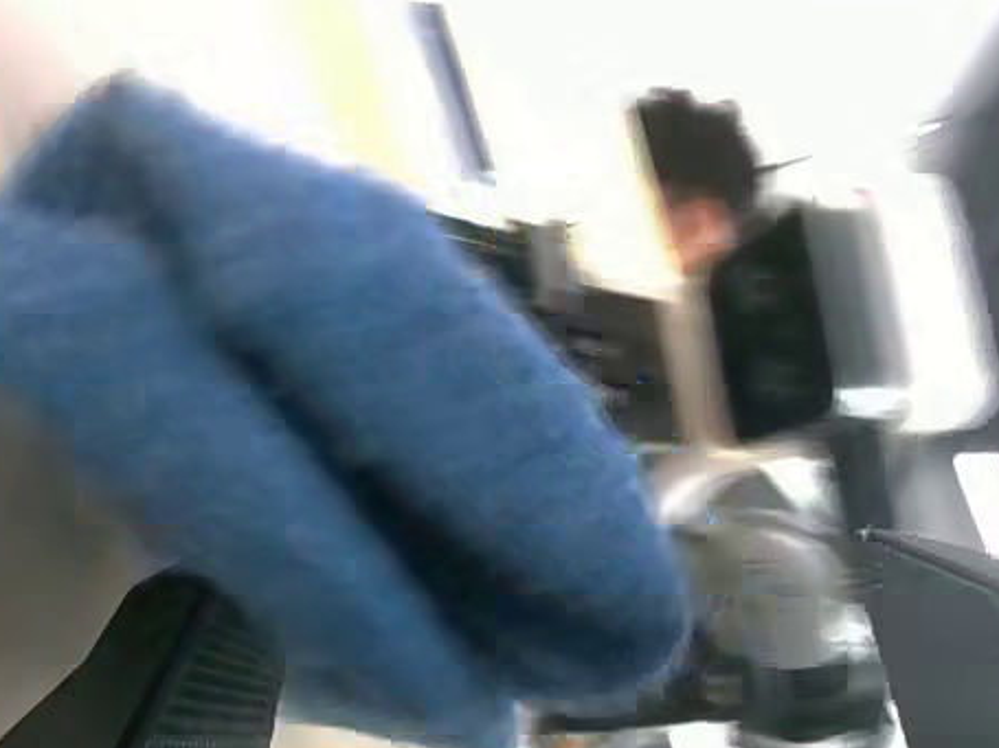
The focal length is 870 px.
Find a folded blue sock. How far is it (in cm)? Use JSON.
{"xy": [341, 446], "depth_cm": 7.4}
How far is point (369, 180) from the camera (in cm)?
7.3
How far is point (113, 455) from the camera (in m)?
0.069
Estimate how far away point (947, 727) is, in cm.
8.1
